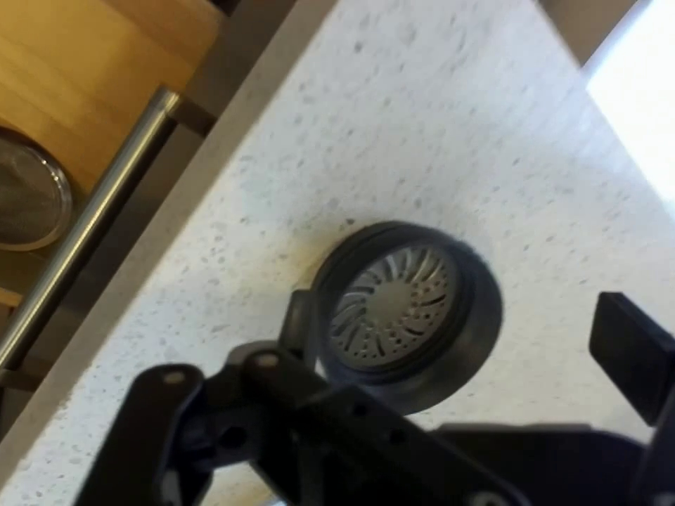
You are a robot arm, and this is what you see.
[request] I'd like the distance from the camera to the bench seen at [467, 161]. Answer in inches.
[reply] 9.0 in.
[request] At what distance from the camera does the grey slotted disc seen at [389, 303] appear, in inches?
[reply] 9.3 in.
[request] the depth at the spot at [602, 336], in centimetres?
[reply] 15.2 cm.
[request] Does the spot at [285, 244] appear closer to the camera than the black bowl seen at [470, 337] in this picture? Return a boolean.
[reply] True
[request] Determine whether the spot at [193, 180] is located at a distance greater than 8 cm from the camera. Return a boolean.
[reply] True
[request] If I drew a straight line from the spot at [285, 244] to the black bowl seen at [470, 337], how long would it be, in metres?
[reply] 0.106 m.
